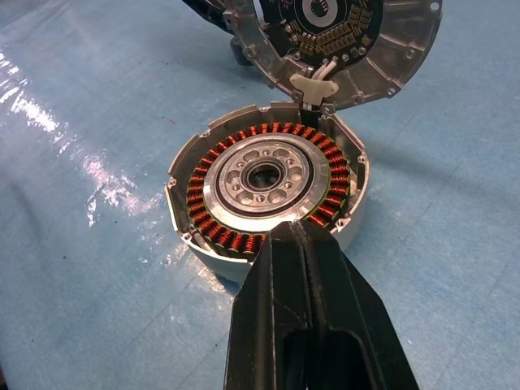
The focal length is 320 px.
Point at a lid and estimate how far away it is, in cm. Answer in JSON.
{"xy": [336, 54], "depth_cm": 14.7}
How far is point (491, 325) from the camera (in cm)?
12.4
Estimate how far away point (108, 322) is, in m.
0.164
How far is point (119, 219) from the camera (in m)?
0.202
